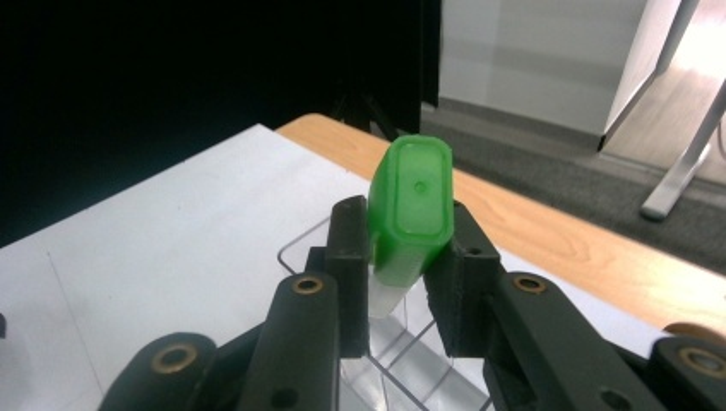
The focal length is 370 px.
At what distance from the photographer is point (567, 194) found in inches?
50.60

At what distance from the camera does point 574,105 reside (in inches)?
55.25

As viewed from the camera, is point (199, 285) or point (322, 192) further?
point (322, 192)

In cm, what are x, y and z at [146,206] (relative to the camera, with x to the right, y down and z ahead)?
(-25.0, 0.2, 43.0)

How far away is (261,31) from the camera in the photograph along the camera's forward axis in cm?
100.6

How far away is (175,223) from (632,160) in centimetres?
154.5

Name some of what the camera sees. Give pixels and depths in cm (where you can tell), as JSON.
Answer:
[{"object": "clear box", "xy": [300, 245]}, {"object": "green cap", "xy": [415, 201], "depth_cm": 8.1}]

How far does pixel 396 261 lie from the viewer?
3.47 inches

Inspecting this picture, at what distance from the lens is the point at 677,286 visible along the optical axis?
295 mm

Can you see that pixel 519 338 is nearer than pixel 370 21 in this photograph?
Yes

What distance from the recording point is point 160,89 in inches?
33.89

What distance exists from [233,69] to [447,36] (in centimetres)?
103.1

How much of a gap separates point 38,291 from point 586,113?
160.2 cm

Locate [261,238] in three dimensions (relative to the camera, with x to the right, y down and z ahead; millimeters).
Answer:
(-100, 34, 368)

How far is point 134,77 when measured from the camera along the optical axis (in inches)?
31.92

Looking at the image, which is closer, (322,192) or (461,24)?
(322,192)

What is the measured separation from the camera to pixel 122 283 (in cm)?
34.4

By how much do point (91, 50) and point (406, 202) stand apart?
0.909 m
